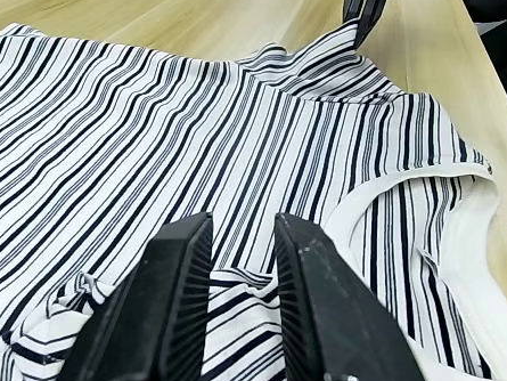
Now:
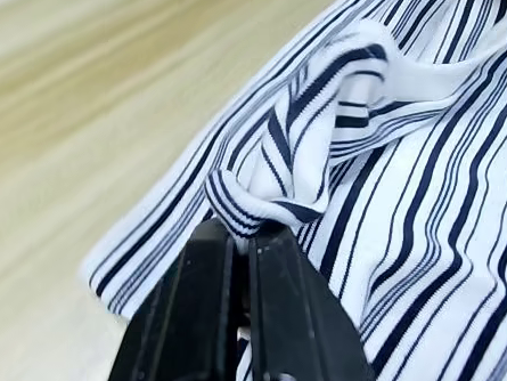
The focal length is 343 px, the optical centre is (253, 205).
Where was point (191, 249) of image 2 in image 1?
on the gripper
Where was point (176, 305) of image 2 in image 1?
on the gripper
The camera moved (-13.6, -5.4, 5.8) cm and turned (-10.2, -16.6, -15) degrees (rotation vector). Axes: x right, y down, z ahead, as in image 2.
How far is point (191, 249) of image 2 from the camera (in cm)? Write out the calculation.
Match in image 1: it moves with the camera, so can't triangulate
Depth by eye ~ 7.2 cm
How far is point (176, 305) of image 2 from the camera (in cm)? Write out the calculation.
Match in image 1: it moves with the camera, so can't triangulate
Depth by eye ~ 6.2 cm
